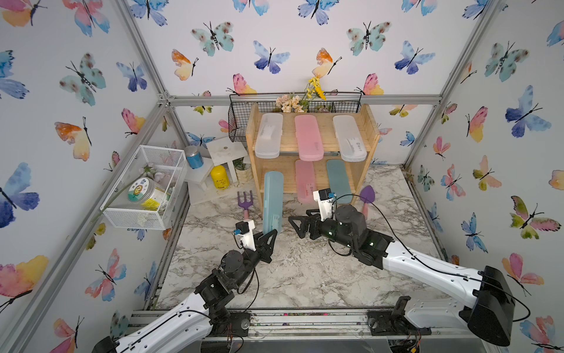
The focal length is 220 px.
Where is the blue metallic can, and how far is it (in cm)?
(194, 158), 97.4 cm
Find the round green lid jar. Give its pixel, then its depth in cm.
(144, 190), 63.9 cm
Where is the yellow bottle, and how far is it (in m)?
(221, 181), 1.060 m
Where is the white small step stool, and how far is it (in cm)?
(216, 175), 103.8 cm
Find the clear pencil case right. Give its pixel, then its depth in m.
(351, 145), 0.671 m
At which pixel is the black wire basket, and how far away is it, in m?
(239, 105), 0.954 m
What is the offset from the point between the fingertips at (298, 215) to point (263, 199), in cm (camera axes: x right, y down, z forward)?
-11.5, -5.2, 0.0
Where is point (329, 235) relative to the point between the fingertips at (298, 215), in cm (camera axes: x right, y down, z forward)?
8.6, 4.4, -9.7
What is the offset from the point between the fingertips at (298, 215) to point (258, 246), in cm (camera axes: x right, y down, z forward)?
-12.1, 8.3, -7.0
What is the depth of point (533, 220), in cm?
60.7
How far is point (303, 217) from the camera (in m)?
0.631
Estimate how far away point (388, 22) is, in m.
0.770
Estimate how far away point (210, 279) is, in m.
0.611
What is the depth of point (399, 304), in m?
0.682
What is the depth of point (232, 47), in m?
0.827
